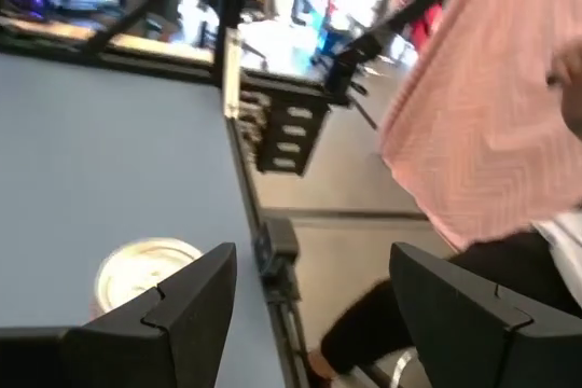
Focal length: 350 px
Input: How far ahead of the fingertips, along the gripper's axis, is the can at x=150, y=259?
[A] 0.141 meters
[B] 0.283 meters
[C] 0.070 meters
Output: C
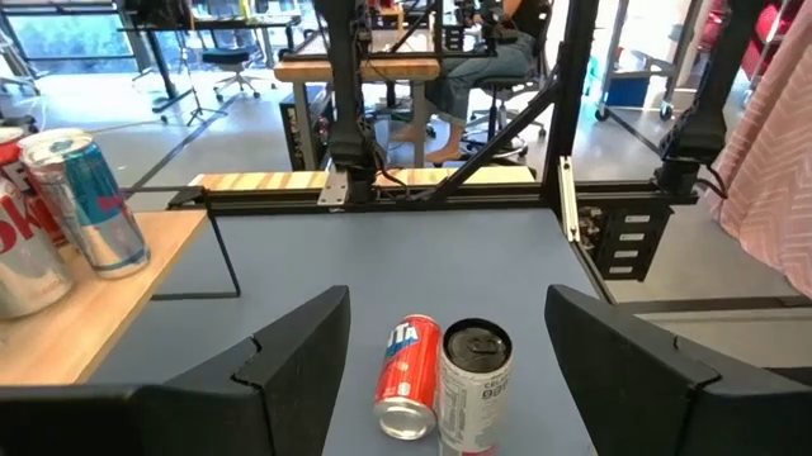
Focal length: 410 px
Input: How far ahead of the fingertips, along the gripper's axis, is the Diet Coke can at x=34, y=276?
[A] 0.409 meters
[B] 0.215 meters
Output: B
